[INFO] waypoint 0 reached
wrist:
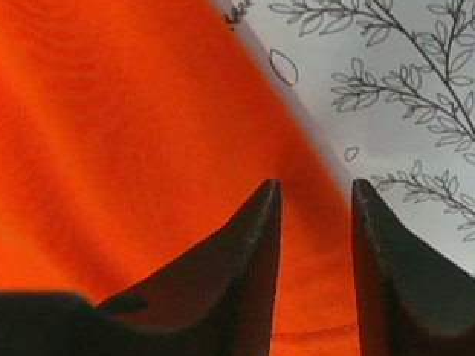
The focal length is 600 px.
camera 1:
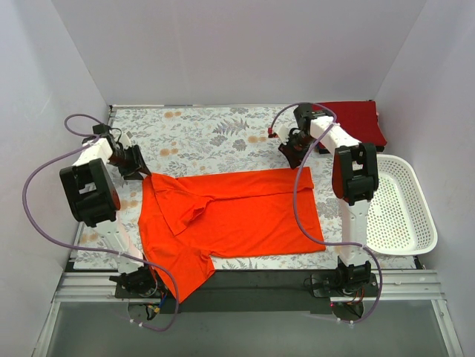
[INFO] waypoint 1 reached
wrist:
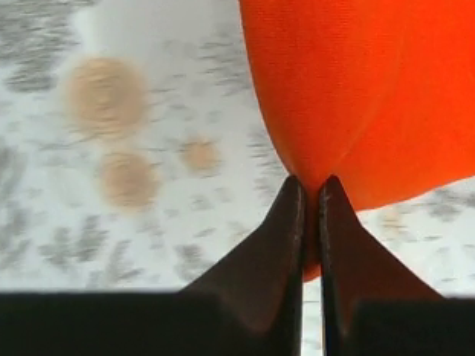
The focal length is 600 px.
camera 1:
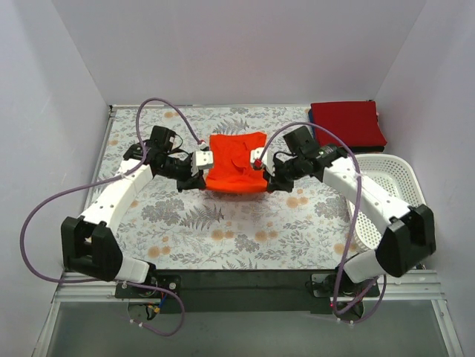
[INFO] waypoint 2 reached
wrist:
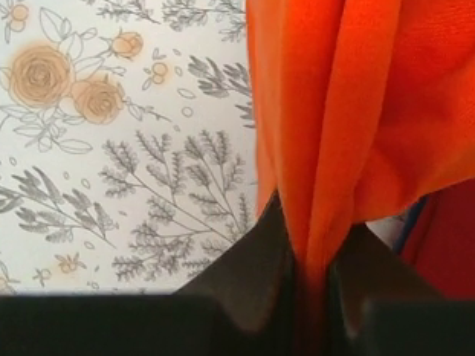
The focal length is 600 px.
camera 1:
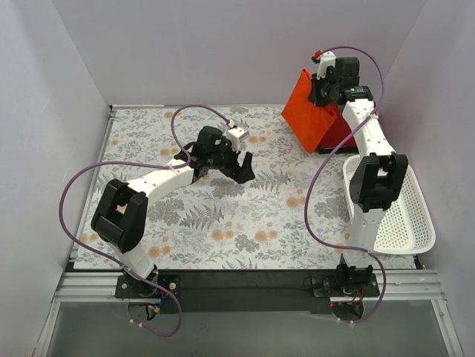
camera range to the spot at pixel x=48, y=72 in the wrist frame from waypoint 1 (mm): 302
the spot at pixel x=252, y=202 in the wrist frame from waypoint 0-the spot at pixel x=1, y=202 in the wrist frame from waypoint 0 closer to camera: spot at pixel x=252, y=202 in the wrist frame from waypoint 0
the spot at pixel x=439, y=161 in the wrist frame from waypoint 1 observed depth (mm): 262
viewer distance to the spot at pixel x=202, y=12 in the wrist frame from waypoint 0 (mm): 143
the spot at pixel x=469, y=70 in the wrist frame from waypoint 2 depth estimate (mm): 115
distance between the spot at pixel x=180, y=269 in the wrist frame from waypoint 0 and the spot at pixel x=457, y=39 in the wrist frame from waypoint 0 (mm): 87
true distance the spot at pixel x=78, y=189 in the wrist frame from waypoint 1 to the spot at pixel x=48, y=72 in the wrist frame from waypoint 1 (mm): 59
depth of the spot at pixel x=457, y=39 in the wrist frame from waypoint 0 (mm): 135
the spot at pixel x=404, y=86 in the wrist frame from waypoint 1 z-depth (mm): 247
